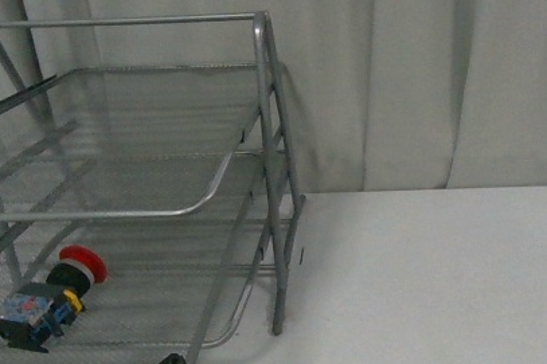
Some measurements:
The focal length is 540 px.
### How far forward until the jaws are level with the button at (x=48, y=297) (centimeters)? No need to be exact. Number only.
29

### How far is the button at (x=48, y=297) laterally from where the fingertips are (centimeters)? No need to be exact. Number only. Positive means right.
-26

